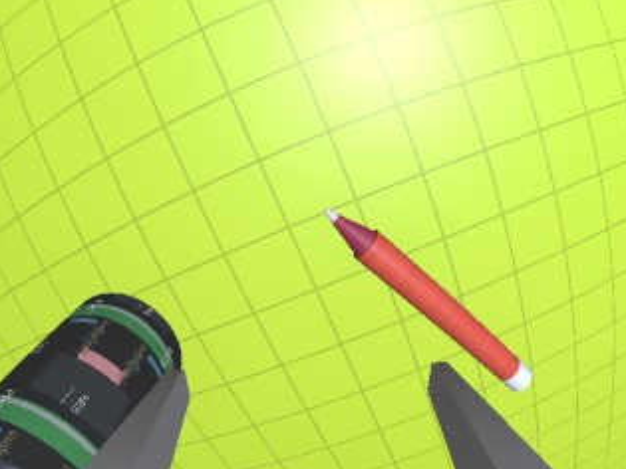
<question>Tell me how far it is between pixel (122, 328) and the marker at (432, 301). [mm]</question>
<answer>138 mm.</answer>
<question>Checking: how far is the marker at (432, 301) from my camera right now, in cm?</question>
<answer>17.5 cm.</answer>
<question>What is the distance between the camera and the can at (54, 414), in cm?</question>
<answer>9.9 cm.</answer>
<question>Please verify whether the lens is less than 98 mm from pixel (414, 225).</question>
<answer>No.</answer>
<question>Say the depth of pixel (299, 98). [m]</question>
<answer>0.167 m.</answer>
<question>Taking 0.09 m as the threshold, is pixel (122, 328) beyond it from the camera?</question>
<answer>Yes.</answer>
